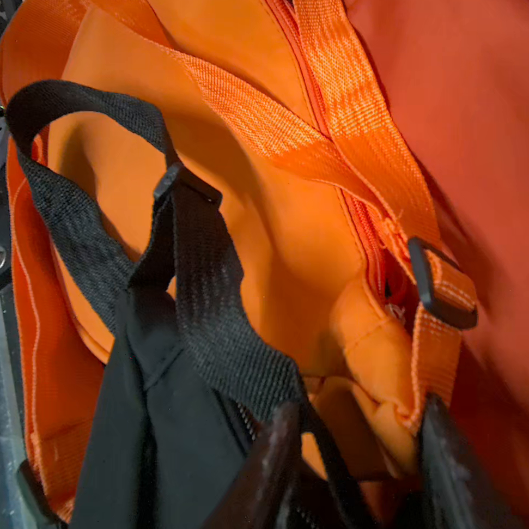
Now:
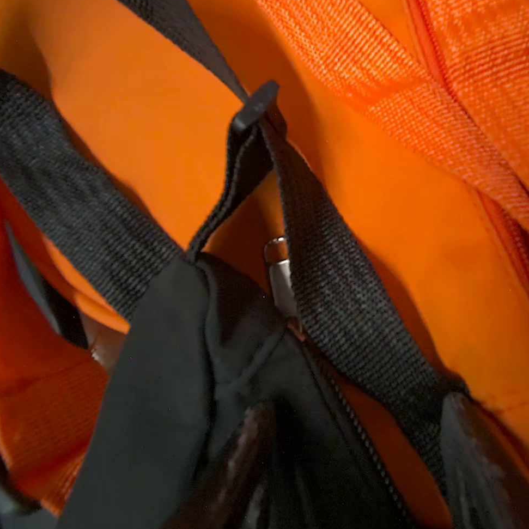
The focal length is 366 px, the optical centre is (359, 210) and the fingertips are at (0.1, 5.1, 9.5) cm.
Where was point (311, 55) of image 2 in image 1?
[256, 143]
